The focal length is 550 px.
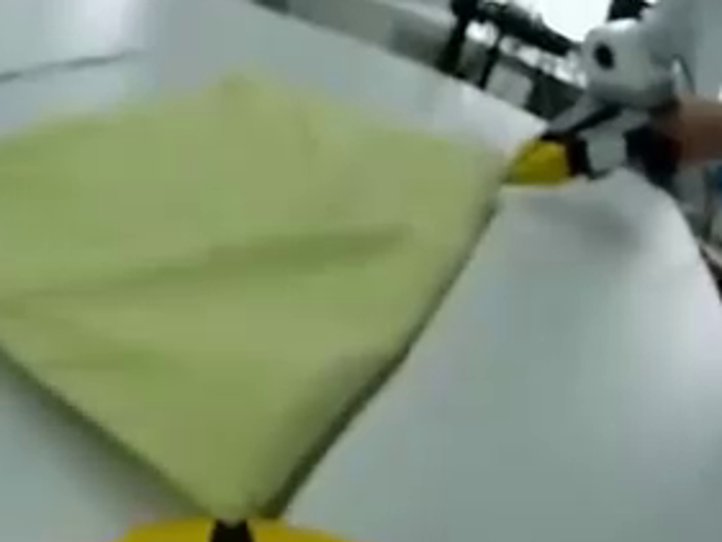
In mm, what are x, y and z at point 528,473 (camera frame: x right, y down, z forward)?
(62, 70, 179)

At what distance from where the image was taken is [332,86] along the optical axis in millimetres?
521

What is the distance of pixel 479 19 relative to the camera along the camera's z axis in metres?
0.949

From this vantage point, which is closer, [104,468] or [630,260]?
[104,468]

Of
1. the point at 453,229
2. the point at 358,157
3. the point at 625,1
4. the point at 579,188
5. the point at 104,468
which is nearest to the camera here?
the point at 104,468

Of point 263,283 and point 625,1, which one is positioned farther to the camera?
point 625,1

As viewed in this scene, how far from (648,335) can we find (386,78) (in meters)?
0.445

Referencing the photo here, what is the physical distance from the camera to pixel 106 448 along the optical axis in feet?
0.424

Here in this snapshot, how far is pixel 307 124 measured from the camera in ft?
1.193

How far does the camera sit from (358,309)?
214 millimetres

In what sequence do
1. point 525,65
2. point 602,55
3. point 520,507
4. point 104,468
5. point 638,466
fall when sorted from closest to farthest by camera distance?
point 104,468, point 520,507, point 638,466, point 602,55, point 525,65

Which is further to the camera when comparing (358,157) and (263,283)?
(358,157)

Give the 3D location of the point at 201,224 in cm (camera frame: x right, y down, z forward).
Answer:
(-6.8, -2.0, 22.6)

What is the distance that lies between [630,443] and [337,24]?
4.651 m

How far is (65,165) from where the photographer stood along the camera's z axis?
230 mm

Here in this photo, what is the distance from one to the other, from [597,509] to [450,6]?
3.353 feet

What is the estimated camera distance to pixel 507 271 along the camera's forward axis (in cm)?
30.3

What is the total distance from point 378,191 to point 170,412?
0.196 metres

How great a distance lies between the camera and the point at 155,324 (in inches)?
6.58

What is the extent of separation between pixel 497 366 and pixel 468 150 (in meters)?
0.243

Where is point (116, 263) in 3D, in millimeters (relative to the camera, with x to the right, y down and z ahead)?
(-89, -3, 185)

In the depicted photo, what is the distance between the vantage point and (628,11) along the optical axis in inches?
59.42

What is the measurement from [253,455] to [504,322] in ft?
0.513
